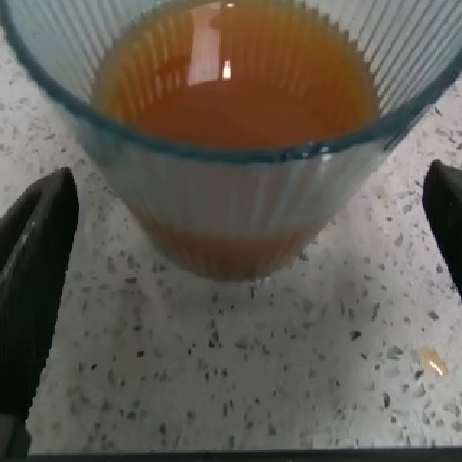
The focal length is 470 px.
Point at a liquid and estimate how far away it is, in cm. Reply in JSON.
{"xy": [233, 74], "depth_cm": 13.4}
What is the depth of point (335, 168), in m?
0.07
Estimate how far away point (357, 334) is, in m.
0.16
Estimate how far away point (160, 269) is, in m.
0.17
